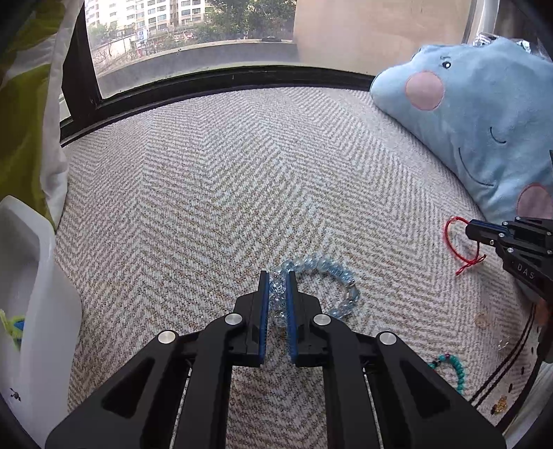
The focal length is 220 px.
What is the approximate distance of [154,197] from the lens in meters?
0.179

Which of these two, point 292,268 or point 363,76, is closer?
point 292,268

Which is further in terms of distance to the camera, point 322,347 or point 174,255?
point 174,255

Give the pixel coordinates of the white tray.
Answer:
(28, 263)

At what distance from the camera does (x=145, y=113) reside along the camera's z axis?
0.276 m

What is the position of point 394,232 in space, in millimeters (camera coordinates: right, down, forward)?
(108, 8, 177)

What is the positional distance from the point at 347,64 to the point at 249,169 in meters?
0.433

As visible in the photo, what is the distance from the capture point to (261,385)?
10.4 cm

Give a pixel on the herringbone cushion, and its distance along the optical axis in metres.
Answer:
[224, 179], 0.196 metres

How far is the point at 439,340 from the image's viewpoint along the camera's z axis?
120 millimetres

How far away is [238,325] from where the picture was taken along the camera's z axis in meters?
0.071

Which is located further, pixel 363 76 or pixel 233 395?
pixel 363 76

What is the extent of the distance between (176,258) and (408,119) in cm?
37.5

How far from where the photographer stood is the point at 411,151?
0.264 meters

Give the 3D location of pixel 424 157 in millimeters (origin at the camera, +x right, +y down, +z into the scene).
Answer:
(226, -102, 261)

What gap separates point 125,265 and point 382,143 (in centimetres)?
33.0

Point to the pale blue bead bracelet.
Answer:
(325, 277)

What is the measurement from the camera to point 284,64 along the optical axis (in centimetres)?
35.8

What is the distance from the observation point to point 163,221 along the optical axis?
6.49 inches

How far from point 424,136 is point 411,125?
0.029 m
